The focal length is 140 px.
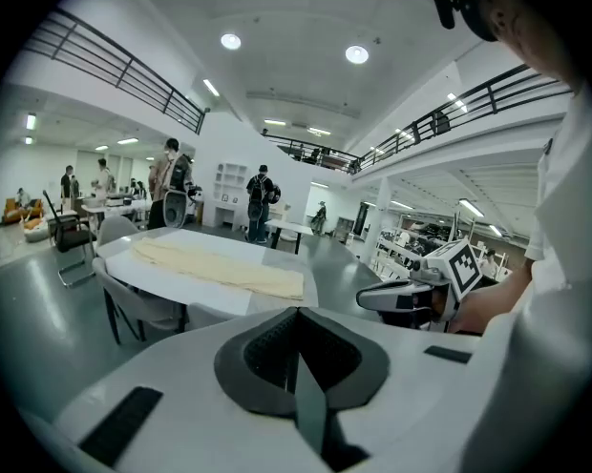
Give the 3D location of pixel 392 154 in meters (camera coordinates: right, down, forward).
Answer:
(2.855, -2.442, 3.436)

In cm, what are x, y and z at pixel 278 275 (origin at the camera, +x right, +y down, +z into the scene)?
(-8.6, 19.0, 69.0)

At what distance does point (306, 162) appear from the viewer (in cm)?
582.5

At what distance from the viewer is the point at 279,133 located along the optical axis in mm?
7589

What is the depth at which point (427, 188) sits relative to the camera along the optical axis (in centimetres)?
333.9

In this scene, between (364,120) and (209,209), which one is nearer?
(209,209)

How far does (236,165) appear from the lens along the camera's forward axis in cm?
387.0

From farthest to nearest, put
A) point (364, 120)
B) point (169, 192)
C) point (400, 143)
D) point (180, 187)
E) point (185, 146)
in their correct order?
point (364, 120) > point (185, 146) > point (400, 143) > point (180, 187) > point (169, 192)

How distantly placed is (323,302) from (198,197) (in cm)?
446.7

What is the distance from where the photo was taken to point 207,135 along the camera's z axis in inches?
148.30

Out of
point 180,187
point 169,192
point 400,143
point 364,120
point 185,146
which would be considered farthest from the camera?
point 364,120

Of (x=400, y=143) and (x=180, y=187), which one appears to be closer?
(x=180, y=187)

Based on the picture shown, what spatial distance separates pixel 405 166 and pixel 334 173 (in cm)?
347.2

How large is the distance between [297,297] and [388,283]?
1.328 ft

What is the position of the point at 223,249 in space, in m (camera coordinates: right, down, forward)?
(-0.451, 0.081, 0.847)

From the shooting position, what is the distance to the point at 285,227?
213.2 cm

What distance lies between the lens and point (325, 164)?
18.808 ft

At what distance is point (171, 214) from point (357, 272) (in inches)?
140.21

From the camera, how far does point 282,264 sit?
842 mm

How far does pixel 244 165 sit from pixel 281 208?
1692 millimetres

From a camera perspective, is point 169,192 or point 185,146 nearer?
point 169,192

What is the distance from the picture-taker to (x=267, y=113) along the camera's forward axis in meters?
6.610

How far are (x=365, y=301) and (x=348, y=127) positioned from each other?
29.759 feet
